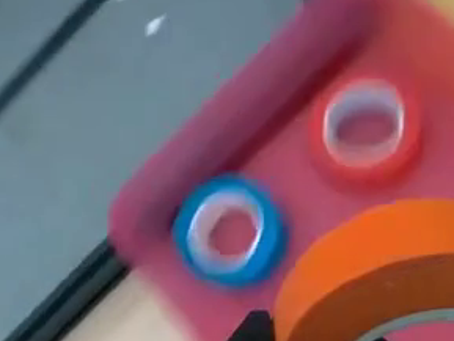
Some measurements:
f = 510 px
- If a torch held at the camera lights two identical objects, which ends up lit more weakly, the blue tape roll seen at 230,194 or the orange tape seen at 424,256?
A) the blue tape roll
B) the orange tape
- A)
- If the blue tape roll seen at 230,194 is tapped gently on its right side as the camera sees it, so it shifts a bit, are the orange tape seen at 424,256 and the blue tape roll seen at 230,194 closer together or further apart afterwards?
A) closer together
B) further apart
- B)
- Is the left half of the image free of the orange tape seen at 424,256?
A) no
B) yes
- B)
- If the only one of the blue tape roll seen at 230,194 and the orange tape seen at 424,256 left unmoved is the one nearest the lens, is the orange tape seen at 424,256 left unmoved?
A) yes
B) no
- A)
